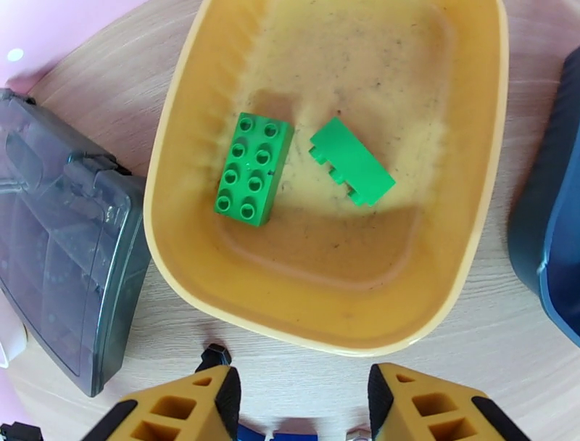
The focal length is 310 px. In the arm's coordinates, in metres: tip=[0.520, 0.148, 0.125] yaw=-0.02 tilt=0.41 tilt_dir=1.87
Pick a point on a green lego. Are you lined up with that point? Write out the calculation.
Green lego: at (260, 143)
Where the gripper would land: (322, 303)
Gap right in the image ≈ -0.037 m
Gap up in the image ≈ 0.090 m
Image right, in the arm's axes = (cos(yaw), sin(yaw)) = (cos(-0.02), sin(-0.02)) = (1.000, -0.020)
Image up, in the arm's axes = (-sin(yaw), cos(yaw)) = (0.020, 1.000)
Move = gap right * image right + gap up * image up = -0.037 * (1.000, -0.020) + 0.090 * (0.020, 1.000) = (-0.035, 0.091) m
Target = tip + move = (0.520, 0.148) + (-0.035, 0.091) = (0.485, 0.239) m
Distance to move = sqrt((-0.035)^2 + 0.091^2) = 0.097 m
Lined up (within 0.02 m)? 0.097 >= 0.02, so no
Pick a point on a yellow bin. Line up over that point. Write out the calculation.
Yellow bin: at (339, 278)
Where the gripper would land: (322, 303)
Gap right in the image ≈ 0.009 m
Gap up in the image ≈ 0.007 m
Image right, in the arm's axes = (cos(yaw), sin(yaw)) = (cos(-0.02), sin(-0.02)) = (1.000, -0.020)
Image up, in the arm's axes = (-sin(yaw), cos(yaw)) = (0.020, 1.000)
Move = gap right * image right + gap up * image up = 0.009 * (1.000, -0.020) + 0.007 * (0.020, 1.000) = (0.009, 0.007) m
Target = tip + move = (0.520, 0.148) + (0.009, 0.007) = (0.529, 0.155) m
Distance to move = sqrt(0.009^2 + 0.007^2) = 0.011 m
Lined up to begin with (within 0.02 m)? 0.011 < 0.02, so yes
